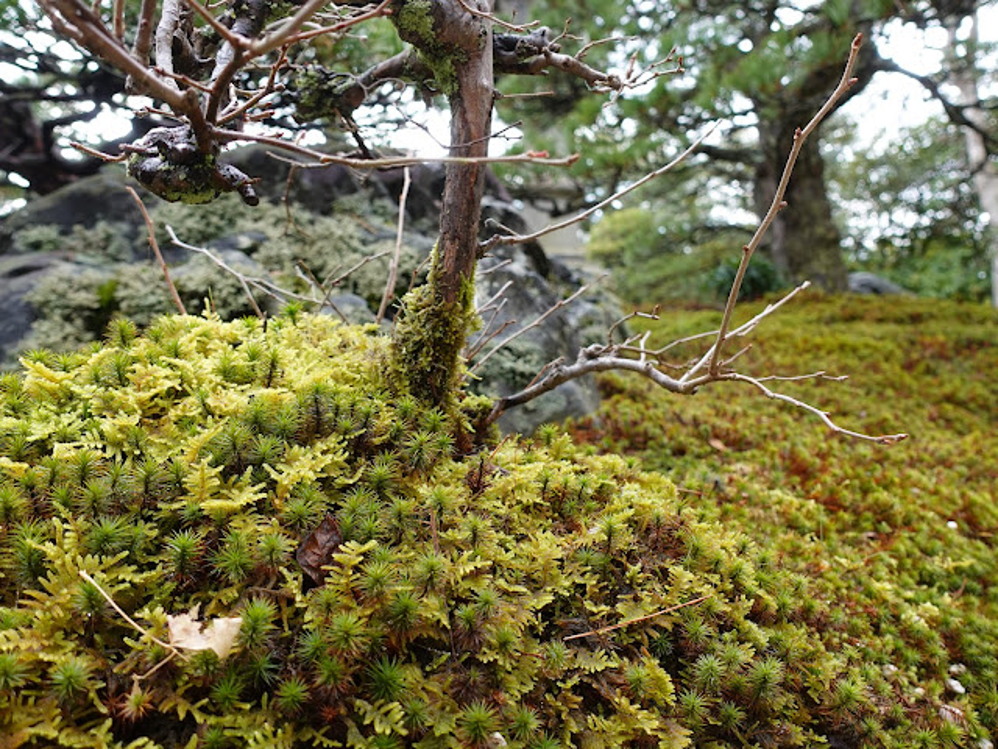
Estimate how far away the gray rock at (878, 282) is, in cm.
224.2
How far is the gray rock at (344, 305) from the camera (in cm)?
66.7
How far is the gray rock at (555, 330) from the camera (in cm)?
73.9
